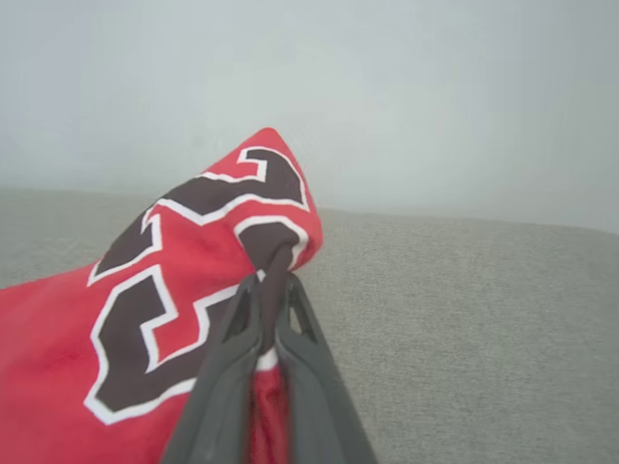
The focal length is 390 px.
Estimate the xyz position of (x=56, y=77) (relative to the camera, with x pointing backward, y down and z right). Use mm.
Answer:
(-443, -179, -292)

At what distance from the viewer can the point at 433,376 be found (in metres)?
0.21

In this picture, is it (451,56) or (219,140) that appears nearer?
(451,56)

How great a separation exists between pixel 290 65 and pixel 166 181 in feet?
0.69

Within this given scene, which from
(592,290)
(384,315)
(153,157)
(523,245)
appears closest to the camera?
(384,315)

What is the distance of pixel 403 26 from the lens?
401mm

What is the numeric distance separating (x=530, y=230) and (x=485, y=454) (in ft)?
0.81

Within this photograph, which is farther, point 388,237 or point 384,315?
point 388,237

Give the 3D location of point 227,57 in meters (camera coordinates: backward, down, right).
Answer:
(-0.423, -0.183, -0.087)

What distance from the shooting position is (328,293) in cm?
25.6

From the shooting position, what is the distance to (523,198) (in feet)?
1.57

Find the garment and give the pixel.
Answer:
(39,402)

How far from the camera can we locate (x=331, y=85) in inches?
16.98

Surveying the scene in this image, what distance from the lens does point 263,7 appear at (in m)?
0.40

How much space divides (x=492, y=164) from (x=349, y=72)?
0.632 ft

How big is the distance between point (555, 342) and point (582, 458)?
0.248 feet

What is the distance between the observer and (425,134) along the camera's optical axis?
45.1cm

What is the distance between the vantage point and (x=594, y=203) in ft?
1.56
